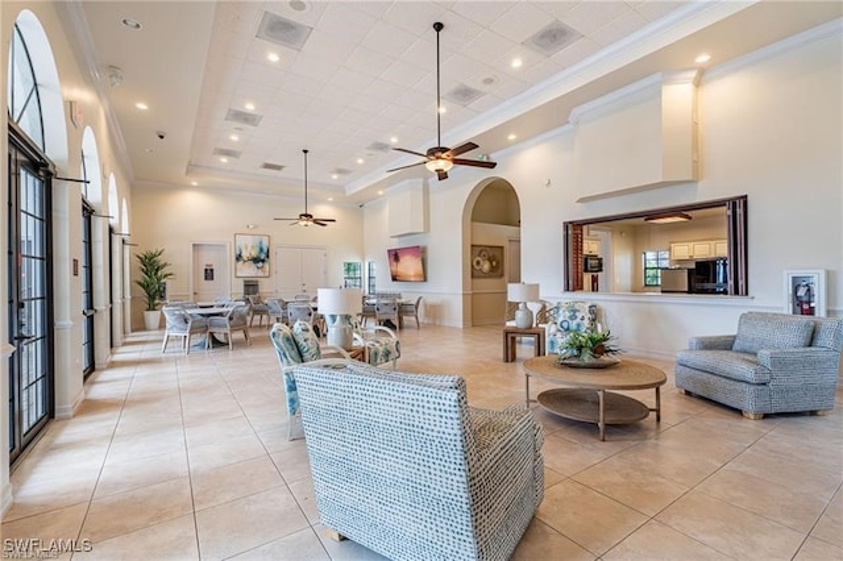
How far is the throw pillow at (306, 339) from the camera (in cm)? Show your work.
Opposite edges: (297, 321), (314, 361)
Real size ≈ 35.9 cm
Size in pixels = √((314 − 297)² + (361 − 321)²) = 43 px
Focal length ≈ 390 px
Distance from the camera = focal length × real size ÷ size in pixels = 390 × 35.9 ÷ 43 = 325.6 cm
